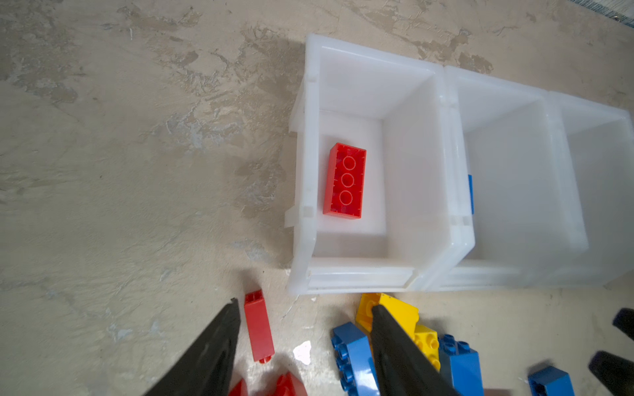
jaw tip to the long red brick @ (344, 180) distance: 140 millimeters.
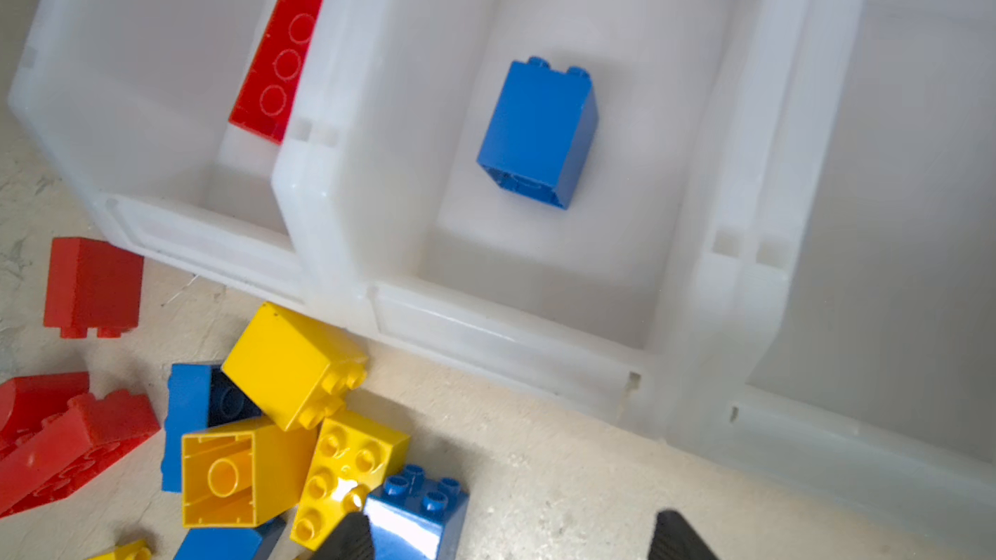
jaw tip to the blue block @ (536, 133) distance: 124 millimeters.
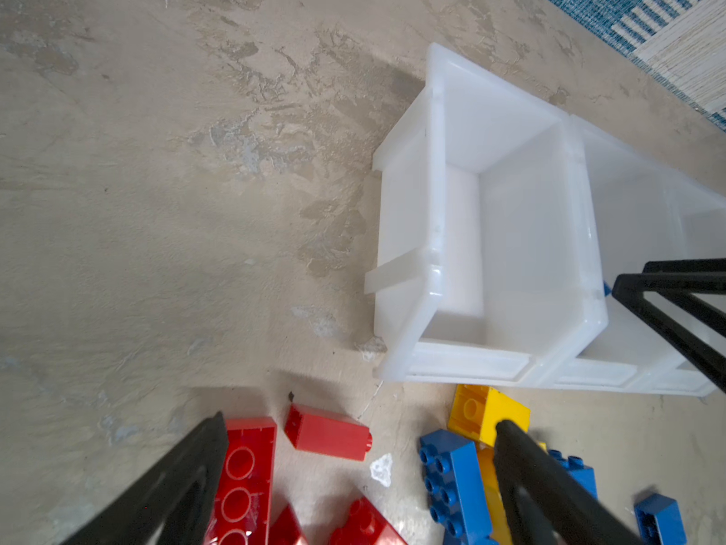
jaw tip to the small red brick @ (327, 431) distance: 70 millimeters.
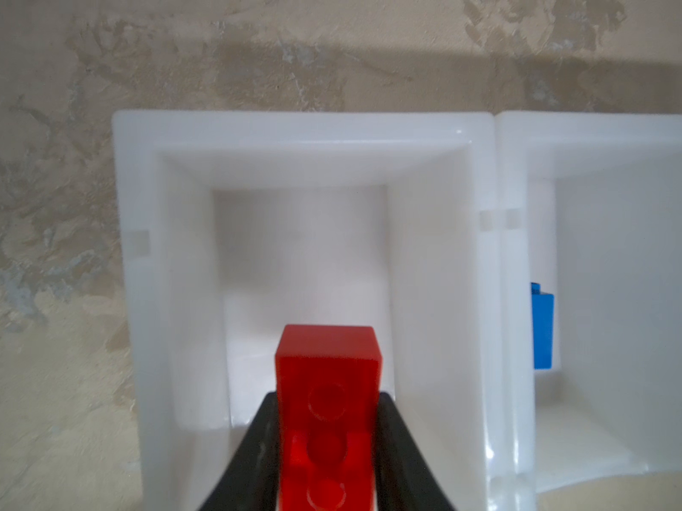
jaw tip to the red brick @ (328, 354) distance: 29 millimeters.
